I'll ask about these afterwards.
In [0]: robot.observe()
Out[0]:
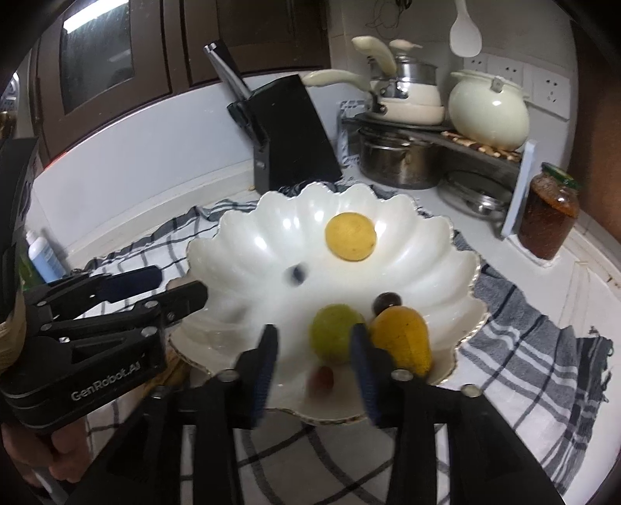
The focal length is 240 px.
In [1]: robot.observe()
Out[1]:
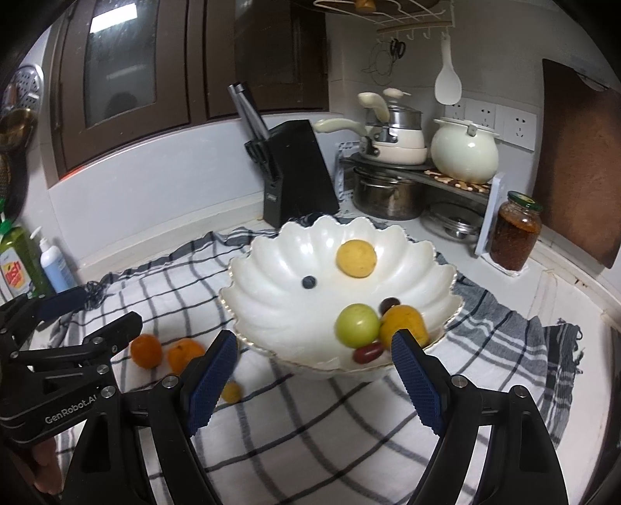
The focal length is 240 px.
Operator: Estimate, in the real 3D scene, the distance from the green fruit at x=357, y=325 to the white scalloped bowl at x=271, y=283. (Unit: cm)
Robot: 15.0cm
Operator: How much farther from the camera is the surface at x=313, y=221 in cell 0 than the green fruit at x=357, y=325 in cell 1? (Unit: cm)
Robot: 7.2cm
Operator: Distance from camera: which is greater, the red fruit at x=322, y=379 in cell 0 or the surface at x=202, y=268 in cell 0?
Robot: The surface at x=202, y=268 in cell 0
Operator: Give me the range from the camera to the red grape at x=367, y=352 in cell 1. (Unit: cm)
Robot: 23.1cm
